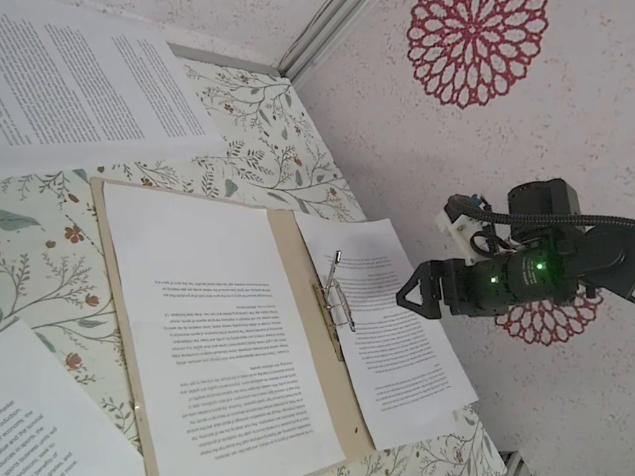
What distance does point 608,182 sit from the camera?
0.67 m

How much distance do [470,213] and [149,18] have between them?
1.607ft

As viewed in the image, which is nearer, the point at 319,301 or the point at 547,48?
the point at 319,301

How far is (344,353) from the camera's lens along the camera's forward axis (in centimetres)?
59.0

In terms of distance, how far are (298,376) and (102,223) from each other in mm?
243

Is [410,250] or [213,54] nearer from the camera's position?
[213,54]

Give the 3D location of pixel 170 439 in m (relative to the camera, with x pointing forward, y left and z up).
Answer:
(0.383, 0.120, -0.155)

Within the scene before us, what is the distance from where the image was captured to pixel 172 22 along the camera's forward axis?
0.70 m

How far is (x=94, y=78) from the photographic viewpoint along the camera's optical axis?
0.54m

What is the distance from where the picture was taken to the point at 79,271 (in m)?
0.41

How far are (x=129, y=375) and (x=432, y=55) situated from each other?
2.118ft

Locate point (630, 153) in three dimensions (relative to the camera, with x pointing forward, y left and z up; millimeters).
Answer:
(652, -417, 103)

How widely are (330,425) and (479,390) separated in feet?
1.28

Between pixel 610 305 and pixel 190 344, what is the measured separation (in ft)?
1.92

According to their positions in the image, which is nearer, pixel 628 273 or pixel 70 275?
pixel 70 275

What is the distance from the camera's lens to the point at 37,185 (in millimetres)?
425

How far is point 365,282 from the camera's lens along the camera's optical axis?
709 mm

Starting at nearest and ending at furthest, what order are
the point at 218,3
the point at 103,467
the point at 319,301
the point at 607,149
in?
1. the point at 103,467
2. the point at 319,301
3. the point at 607,149
4. the point at 218,3

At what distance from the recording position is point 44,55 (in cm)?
51.0

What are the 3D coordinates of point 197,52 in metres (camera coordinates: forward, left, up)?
(0.718, 0.175, 0.248)

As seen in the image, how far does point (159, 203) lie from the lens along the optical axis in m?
0.51

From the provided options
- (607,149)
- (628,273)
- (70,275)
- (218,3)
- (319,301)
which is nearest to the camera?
(70,275)

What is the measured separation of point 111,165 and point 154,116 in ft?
0.35
